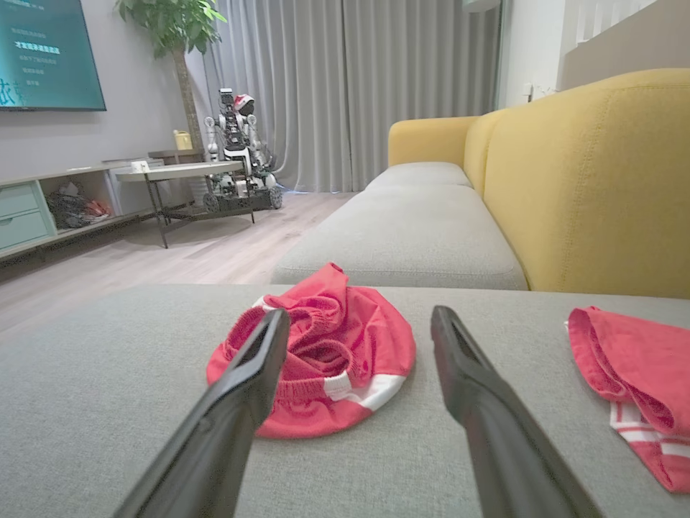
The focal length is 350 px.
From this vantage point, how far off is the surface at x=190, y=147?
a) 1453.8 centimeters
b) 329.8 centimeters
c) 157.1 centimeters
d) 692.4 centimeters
b)
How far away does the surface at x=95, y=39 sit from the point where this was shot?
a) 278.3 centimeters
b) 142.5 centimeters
a)
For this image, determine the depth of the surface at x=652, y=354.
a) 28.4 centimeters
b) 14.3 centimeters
a)
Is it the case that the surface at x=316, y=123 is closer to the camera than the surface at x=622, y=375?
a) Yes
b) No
b)
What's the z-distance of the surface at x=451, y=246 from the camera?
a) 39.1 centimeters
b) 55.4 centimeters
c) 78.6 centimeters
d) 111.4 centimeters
c)
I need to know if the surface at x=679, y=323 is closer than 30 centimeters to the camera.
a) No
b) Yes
a)
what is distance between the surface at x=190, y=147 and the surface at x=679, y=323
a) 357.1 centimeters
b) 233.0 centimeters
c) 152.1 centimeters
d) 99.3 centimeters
a)
